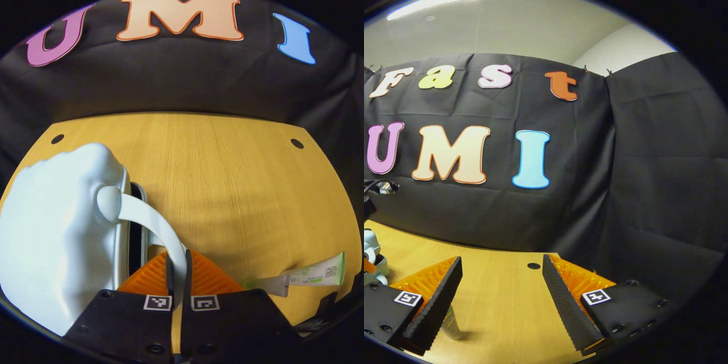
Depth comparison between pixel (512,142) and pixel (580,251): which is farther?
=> pixel (580,251)
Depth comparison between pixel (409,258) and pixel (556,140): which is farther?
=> pixel (556,140)
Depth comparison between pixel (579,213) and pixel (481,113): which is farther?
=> pixel (579,213)
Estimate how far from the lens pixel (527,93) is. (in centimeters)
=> 78.7 cm
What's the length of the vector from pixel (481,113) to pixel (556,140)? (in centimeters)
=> 41.2 cm
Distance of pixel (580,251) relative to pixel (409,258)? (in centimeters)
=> 87.5 cm
